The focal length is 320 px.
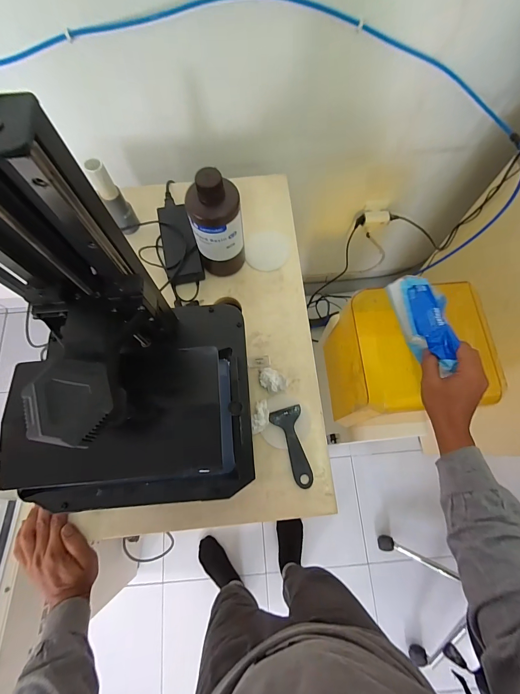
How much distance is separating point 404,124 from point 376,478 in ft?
3.886

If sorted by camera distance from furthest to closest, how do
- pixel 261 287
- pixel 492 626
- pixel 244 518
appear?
pixel 261 287 → pixel 244 518 → pixel 492 626

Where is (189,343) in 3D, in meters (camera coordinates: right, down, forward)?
(-0.103, -0.005, 0.465)

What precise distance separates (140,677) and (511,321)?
1.553 m

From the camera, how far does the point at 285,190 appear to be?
689mm

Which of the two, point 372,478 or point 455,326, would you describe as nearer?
point 455,326

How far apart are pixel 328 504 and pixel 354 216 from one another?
936 millimetres

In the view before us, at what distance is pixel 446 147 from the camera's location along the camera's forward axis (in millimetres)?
888

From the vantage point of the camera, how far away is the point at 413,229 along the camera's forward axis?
120.8cm

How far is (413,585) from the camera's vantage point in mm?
1144

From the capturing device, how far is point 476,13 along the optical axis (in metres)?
0.605

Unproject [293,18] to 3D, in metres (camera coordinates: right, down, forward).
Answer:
(0.069, -0.679, 0.662)

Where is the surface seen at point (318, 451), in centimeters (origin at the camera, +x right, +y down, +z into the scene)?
(9.9, 17.7, 53.8)

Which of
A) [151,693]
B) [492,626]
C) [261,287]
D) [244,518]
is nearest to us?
[492,626]

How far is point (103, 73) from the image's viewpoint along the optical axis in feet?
2.128

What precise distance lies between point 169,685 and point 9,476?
124.0cm

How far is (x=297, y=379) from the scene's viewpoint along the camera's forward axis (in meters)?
0.574

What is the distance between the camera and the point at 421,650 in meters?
1.092

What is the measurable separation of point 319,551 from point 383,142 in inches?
54.47

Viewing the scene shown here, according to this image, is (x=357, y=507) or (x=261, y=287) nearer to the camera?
(x=261, y=287)

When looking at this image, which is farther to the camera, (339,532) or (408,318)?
(339,532)

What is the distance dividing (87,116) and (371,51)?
639 mm

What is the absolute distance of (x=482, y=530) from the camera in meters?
0.381
